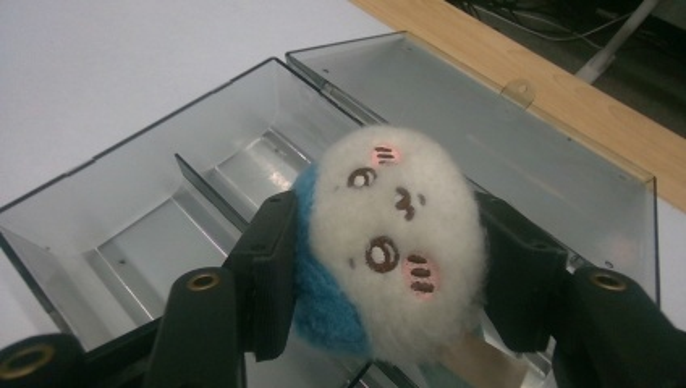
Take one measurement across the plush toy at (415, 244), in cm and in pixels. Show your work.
Physical size ≈ 4.2 cm
Opposite edges: (298, 244), (482, 244)
Size in the image = 482 - 298 = 184 px
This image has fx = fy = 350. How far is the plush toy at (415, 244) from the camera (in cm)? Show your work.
Distance = focal length · physical size / size in the image = 350 · 4.2 / 184 = 8.0 cm
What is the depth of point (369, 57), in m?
0.244
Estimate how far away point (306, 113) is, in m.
0.178
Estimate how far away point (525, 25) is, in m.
1.557
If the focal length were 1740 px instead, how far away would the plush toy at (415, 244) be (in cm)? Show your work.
Distance = focal length · physical size / size in the image = 1740 · 4.2 / 184 = 39.7 cm
